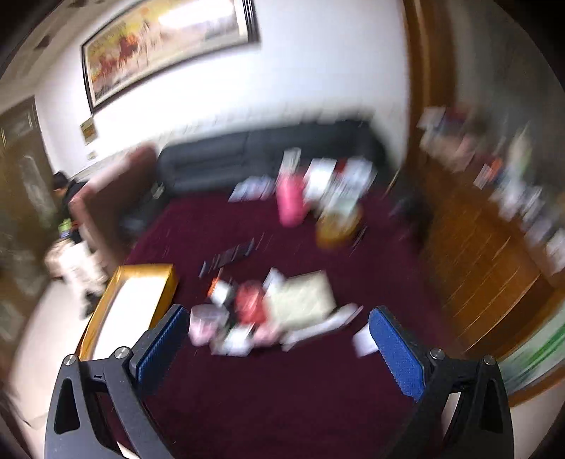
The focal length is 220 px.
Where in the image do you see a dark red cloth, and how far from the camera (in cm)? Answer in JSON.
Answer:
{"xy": [282, 388], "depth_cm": 30.5}

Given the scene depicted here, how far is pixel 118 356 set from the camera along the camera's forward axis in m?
0.06

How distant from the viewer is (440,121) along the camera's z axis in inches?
30.96

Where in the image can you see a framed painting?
[165, 46]

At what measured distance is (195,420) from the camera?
260 millimetres

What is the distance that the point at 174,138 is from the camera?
1.62 metres

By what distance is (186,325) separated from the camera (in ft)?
0.34

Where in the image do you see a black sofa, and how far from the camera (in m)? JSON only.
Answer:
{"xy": [261, 155], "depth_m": 1.470}

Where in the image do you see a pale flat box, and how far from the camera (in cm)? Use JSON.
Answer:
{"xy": [300, 296], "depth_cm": 42.7}

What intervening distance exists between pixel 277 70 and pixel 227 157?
79.9cm

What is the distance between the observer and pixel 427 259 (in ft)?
3.59

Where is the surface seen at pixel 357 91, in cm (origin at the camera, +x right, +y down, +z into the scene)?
(61.7, -119.5, 131.9)

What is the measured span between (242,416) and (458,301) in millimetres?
1066

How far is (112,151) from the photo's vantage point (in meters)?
1.64

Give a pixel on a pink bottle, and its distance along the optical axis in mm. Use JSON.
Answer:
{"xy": [291, 204], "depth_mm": 634}

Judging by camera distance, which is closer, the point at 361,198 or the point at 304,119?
the point at 361,198

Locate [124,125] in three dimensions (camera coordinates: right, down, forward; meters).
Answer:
(-1.498, -1.147, 1.475)

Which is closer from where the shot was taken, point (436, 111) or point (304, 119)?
point (436, 111)

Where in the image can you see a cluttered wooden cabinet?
[494,230]

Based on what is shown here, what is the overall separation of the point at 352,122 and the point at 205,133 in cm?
119.2

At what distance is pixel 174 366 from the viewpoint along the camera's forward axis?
13.50 inches

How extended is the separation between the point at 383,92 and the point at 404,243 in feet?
4.98

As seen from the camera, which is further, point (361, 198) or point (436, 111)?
point (436, 111)
